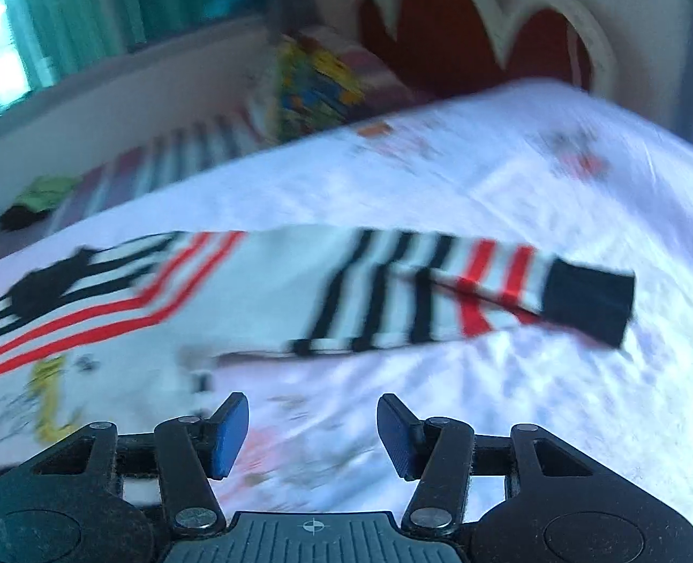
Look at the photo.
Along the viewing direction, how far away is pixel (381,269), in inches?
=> 11.9 in
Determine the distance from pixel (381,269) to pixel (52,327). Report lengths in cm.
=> 31.4 cm
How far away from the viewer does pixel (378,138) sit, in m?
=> 0.495 m
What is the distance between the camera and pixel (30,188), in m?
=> 1.245 m
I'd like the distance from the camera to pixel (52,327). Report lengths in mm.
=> 308 mm
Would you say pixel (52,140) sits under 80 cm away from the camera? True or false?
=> False
